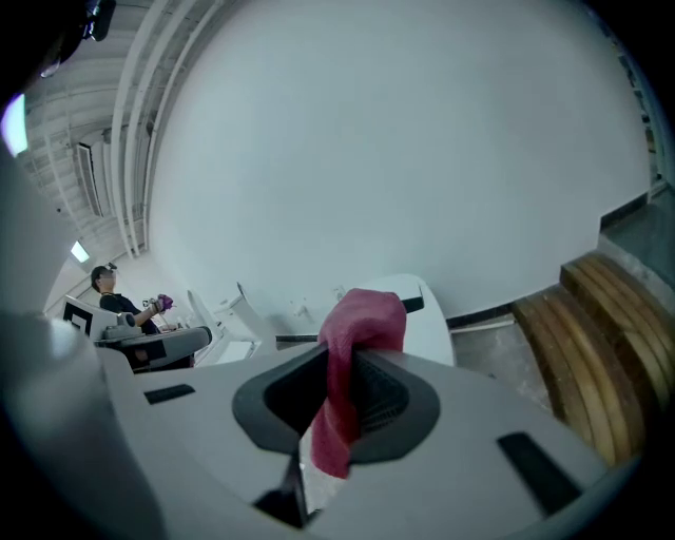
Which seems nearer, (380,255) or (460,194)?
(460,194)

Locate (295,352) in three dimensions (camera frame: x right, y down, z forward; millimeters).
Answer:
(-26, 50, 85)

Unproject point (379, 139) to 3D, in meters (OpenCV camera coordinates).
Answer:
(0.148, -0.485, 0.509)

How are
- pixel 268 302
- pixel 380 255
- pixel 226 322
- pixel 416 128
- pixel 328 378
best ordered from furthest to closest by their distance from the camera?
1. pixel 268 302
2. pixel 226 322
3. pixel 380 255
4. pixel 416 128
5. pixel 328 378

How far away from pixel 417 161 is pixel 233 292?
168.5 centimetres

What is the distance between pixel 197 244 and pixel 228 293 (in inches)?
22.90

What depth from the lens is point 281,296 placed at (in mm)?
1132

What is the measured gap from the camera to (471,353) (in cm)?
58.8

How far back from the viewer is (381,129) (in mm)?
487

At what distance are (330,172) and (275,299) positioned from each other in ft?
3.158

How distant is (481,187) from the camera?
1.500 feet

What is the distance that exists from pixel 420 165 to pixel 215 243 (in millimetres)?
1491

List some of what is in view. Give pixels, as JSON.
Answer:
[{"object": "person", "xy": [107, 280]}]

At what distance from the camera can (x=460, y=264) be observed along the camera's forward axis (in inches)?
24.56

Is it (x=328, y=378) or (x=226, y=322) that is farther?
(x=226, y=322)

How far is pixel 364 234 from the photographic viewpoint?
2.348ft

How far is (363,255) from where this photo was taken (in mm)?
767

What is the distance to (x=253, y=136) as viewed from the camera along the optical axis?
2.085 ft
